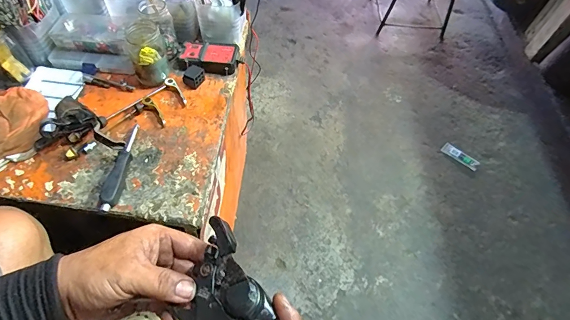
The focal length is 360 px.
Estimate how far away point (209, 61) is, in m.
0.656
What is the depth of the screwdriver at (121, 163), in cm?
53.0
